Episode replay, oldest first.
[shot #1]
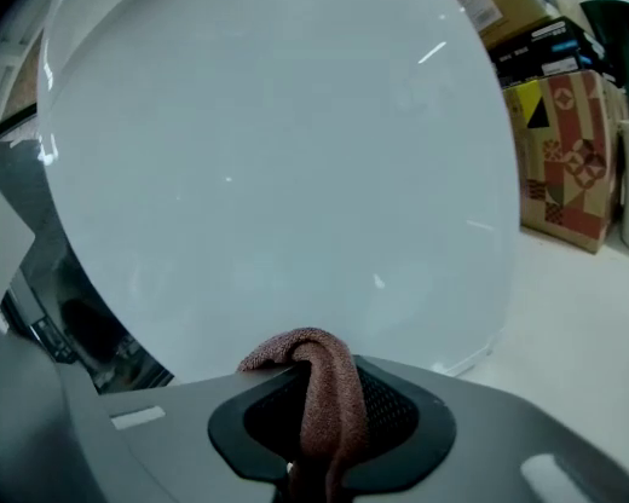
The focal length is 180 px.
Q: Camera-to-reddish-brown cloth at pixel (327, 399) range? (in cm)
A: 6.7
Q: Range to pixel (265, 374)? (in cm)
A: 7.5
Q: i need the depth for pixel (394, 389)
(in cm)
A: 5.5
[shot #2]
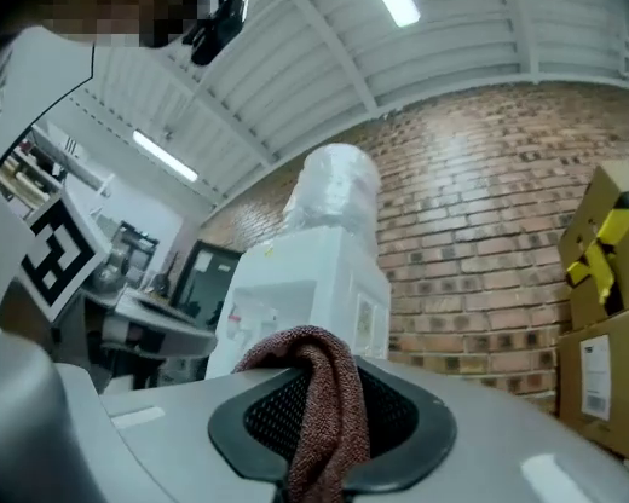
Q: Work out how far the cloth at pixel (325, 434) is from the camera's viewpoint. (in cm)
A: 5.9
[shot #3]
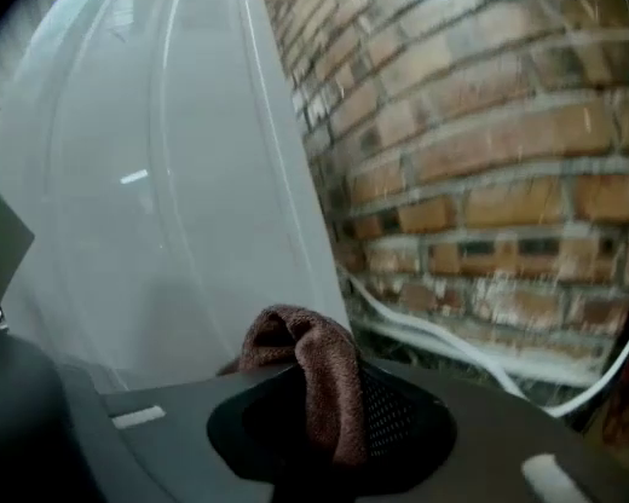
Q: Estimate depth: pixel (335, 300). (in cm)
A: 17.2
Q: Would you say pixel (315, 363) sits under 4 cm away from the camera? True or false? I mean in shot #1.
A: false
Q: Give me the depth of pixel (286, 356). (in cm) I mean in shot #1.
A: 8.5
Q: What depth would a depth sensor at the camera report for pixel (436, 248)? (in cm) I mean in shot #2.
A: 56.5
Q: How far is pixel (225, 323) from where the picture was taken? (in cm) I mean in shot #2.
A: 36.6
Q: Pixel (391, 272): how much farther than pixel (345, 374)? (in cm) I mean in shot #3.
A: 22.2
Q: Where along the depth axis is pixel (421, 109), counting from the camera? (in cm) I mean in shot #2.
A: 106.2
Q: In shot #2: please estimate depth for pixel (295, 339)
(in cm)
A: 8.5
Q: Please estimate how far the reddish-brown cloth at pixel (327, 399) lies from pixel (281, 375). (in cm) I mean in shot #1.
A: 2.4
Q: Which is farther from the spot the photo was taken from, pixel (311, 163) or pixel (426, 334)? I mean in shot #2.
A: pixel (311, 163)
